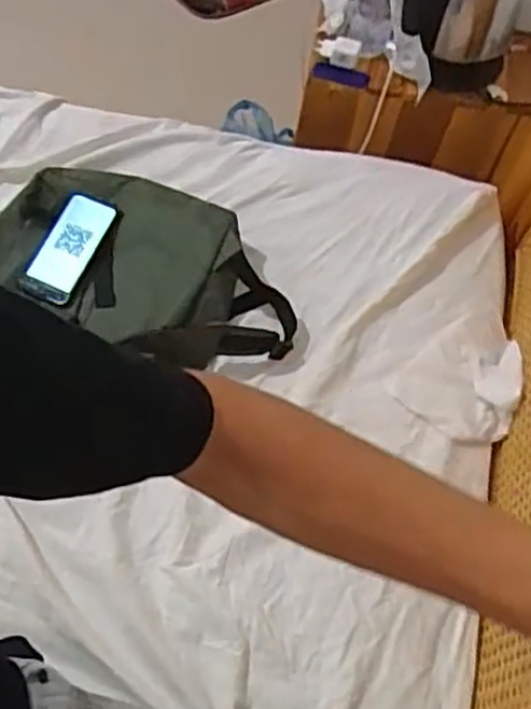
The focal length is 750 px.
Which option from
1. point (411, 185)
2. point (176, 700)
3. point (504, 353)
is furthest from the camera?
point (411, 185)

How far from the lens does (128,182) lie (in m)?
1.036

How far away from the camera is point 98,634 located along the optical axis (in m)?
0.758

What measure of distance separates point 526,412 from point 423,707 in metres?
0.343

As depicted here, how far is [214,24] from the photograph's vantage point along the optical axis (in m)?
2.342

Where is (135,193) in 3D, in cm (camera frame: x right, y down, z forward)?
(-18.3, -22.1, 102.9)

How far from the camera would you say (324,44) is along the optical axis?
1218 mm

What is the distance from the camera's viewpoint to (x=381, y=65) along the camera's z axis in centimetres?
121.4

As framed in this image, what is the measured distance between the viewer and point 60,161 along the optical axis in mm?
1100

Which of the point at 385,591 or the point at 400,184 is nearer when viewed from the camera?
the point at 385,591

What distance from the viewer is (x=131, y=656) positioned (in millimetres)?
749

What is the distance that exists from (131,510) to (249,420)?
0.504 m

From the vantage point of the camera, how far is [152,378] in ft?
1.078

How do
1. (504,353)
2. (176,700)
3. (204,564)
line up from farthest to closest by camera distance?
(504,353) → (204,564) → (176,700)

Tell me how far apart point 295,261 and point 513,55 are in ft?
1.679

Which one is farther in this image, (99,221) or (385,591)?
(99,221)

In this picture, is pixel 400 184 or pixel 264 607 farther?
pixel 400 184

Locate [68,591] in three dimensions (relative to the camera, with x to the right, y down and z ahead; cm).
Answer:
(-21.5, 25.9, 77.9)

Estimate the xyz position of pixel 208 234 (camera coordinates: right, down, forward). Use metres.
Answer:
(-0.078, -0.155, 0.983)

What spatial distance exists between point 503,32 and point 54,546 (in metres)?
0.961

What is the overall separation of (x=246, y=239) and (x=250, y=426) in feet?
2.422

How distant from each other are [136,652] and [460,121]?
3.004 feet

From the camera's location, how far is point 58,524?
80.8 centimetres
